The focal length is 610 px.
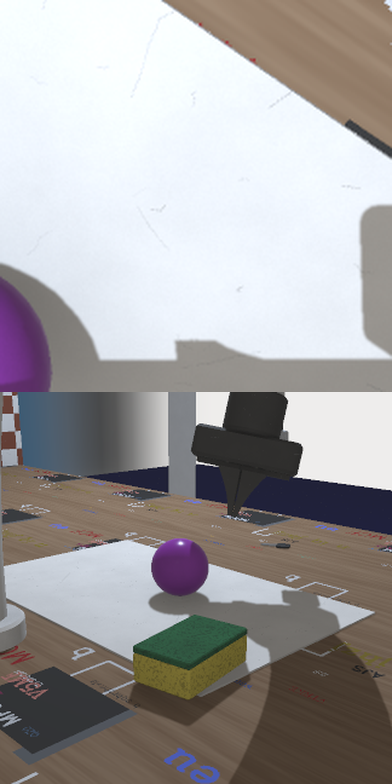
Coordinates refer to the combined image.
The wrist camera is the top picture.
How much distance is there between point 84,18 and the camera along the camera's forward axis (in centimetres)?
15.4

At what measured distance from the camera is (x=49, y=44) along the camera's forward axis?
0.518 ft

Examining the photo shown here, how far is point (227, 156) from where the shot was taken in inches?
6.50

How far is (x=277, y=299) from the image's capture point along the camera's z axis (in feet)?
0.599

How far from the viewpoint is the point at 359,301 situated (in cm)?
17.9

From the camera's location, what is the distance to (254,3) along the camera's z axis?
0.148 meters

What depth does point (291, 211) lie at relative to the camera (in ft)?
0.556
